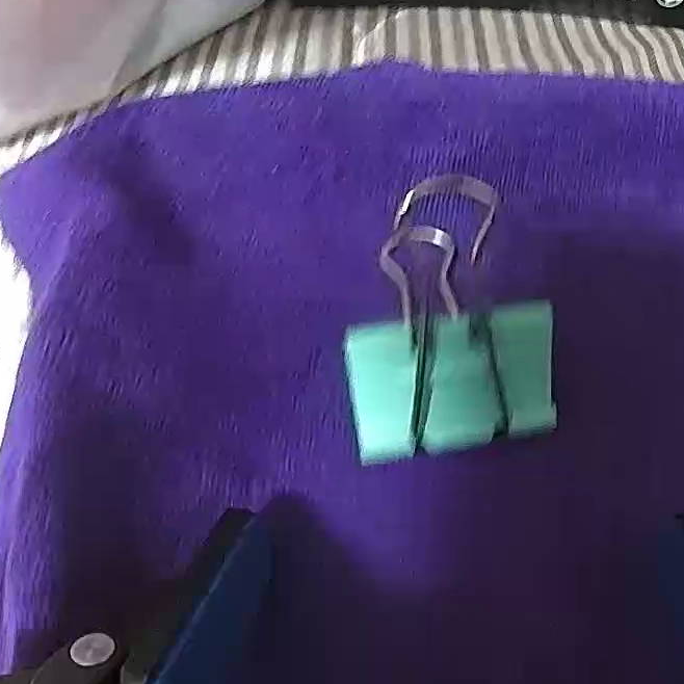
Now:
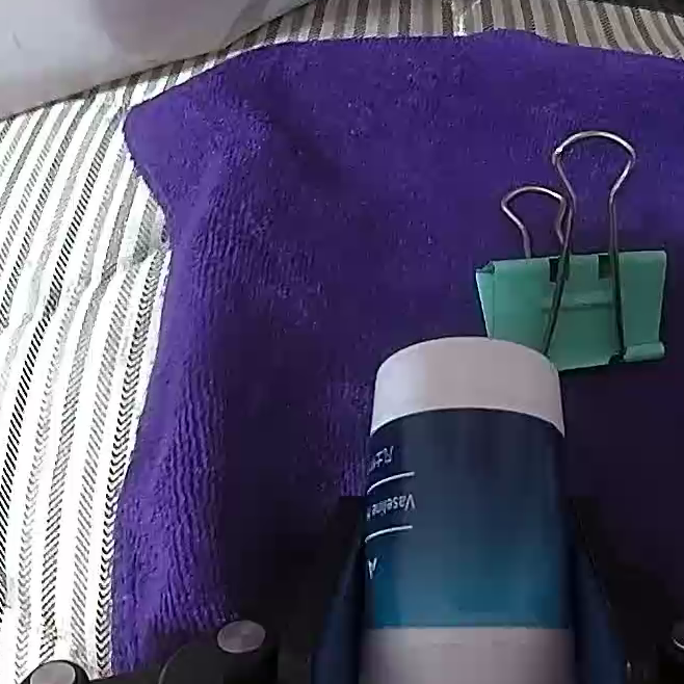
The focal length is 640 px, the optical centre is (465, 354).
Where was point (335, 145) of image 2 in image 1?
[191, 207]
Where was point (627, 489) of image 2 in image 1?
[513, 574]
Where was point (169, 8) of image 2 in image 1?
[48, 63]
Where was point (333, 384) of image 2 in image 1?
[188, 471]
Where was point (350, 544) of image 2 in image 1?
moved
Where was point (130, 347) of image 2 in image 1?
hidden
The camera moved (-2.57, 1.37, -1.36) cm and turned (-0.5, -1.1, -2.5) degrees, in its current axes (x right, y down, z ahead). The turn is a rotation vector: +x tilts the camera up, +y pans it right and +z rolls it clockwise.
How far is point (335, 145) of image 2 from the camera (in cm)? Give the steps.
Match in image 1: (191, 207)
Lens distortion: too large to triangulate
Estimated depth ≈ 14.4 cm
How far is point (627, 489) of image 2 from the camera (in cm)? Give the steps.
Match in image 1: (513, 574)
Lens distortion: too large to triangulate
Estimated depth ≈ 13.6 cm
